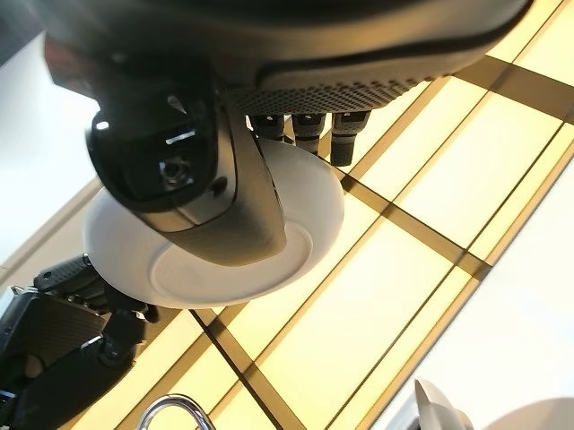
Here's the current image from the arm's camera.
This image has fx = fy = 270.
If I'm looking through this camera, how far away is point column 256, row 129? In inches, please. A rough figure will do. 5 inches.
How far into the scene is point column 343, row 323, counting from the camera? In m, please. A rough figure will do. 0.58 metres.
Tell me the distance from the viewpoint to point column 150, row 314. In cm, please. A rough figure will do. 25 centimetres.
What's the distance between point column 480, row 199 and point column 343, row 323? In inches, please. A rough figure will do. 15 inches.
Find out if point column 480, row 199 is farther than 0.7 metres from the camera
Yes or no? No.
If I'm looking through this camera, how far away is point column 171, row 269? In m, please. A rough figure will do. 0.15 metres.
